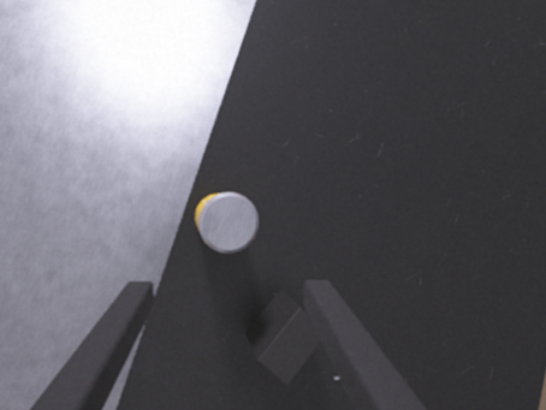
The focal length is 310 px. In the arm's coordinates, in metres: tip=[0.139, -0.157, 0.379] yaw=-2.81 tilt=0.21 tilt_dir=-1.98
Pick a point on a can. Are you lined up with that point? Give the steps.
Can: pixel (226, 221)
Spot straight below the gripper: (198, 229)
Gap right in the image ≈ 0.025 m
Gap up in the image ≈ 0.019 m
Image right, in the arm's axes = (cos(yaw), sin(yaw)) = (cos(-2.81), sin(-2.81)) = (-0.946, -0.326)
Image up, in the arm's axes = (-sin(yaw), cos(yaw)) = (0.326, -0.946)
Move = gap right × image right + gap up × image up = 0.025 × (-0.946, -0.326) + 0.019 × (0.326, -0.946) = (-0.017, -0.026) m
Goal = tip + move = (0.139, -0.157) + (-0.017, -0.026) = (0.122, -0.183) m
Distance to move = √((-0.017)² + (-0.026)²) = 0.031 m
Lined up (within 0.02 m)? 0.031 ≥ 0.02, so no
